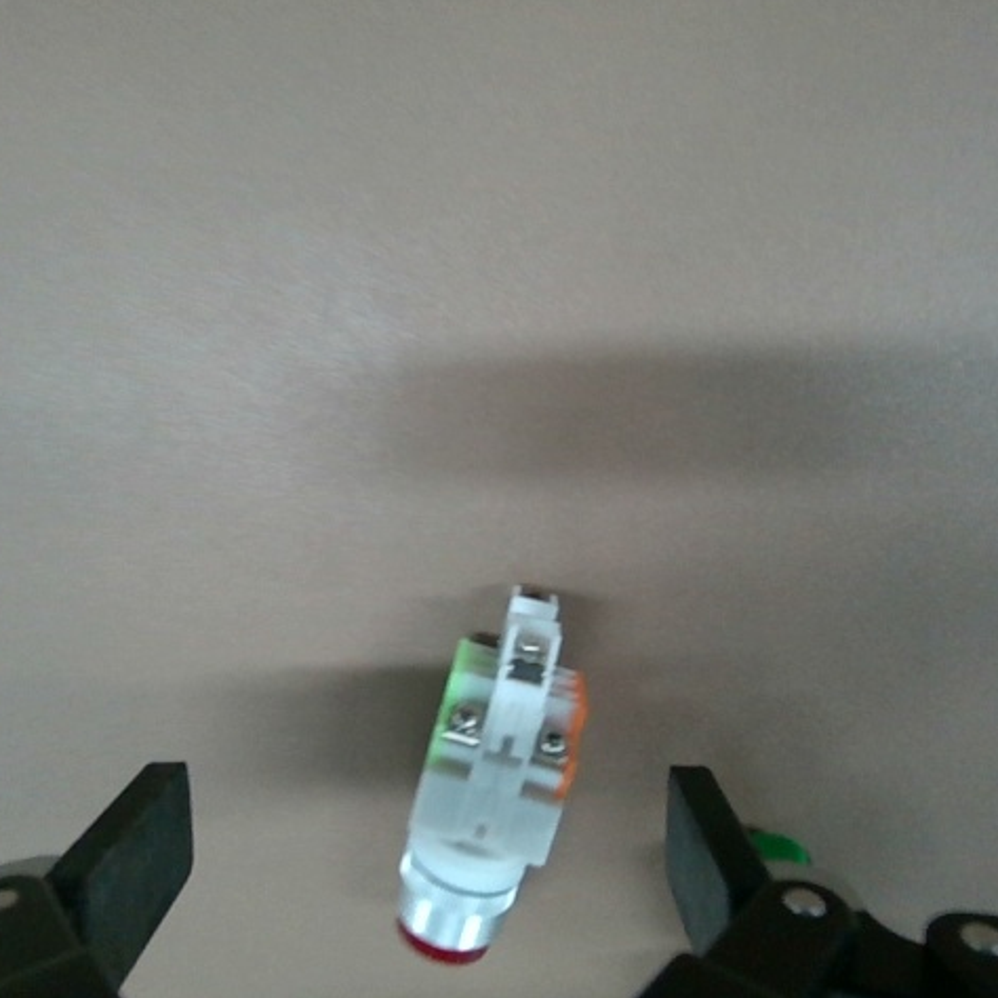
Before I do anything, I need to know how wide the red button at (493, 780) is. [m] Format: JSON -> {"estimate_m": 0.030}
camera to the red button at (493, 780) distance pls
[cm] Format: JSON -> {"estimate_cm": 17.0}
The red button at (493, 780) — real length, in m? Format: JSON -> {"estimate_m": 0.085}
